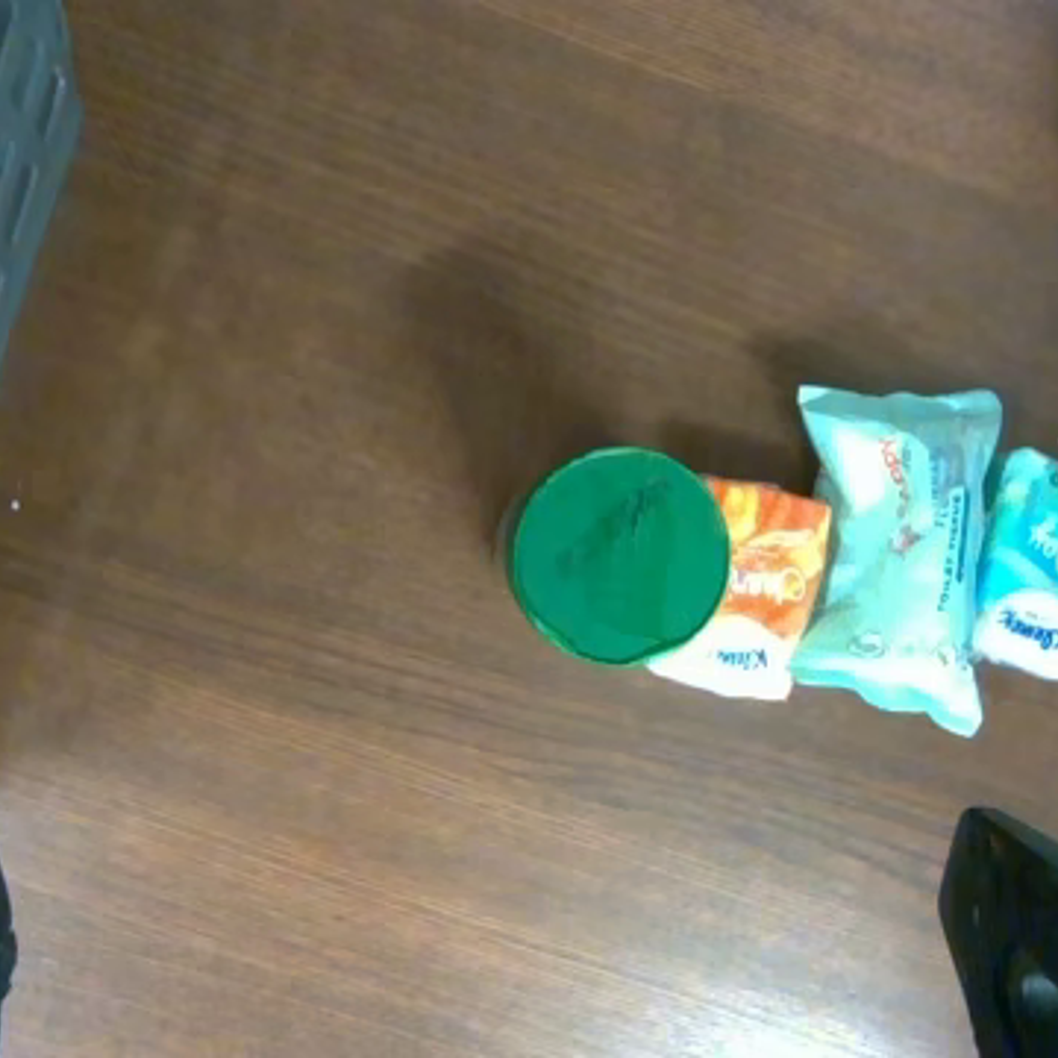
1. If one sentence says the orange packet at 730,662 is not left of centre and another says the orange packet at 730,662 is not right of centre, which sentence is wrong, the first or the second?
The second.
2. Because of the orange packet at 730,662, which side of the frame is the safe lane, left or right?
Left.
